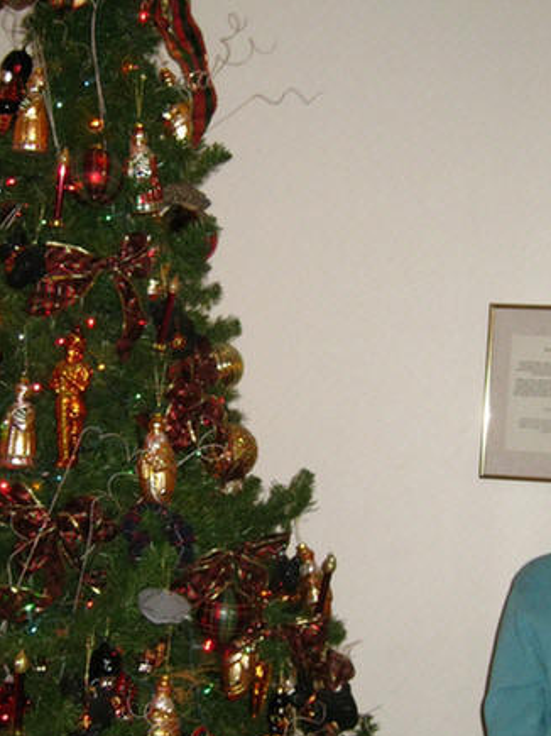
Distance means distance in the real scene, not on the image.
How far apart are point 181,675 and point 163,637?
81 millimetres

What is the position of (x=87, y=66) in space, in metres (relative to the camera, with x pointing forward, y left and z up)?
(2.51, 0.38, 0.59)

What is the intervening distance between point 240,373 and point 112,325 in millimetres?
332

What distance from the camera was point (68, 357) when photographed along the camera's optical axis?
2.28m

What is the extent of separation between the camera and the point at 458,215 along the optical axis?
302 centimetres

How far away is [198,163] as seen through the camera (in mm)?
2512

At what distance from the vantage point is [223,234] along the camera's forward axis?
3.13 m

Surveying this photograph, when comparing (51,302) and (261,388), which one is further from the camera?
(261,388)

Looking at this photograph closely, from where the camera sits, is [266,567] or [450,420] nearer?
[266,567]

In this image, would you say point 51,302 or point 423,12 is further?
point 423,12

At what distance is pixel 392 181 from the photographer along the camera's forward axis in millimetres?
3060

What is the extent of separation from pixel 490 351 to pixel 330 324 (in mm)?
392

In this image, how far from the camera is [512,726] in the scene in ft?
7.02

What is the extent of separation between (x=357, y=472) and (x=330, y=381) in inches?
9.2

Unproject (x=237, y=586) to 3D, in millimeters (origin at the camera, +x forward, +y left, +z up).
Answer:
(2230, 69, -401)

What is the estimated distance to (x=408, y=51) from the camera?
308cm

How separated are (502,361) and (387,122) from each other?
0.64 m

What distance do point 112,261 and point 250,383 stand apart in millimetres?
820

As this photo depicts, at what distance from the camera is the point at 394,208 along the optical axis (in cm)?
305

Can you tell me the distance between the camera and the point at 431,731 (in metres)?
2.93

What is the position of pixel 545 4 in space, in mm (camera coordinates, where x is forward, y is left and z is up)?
(3018, -617, 829)
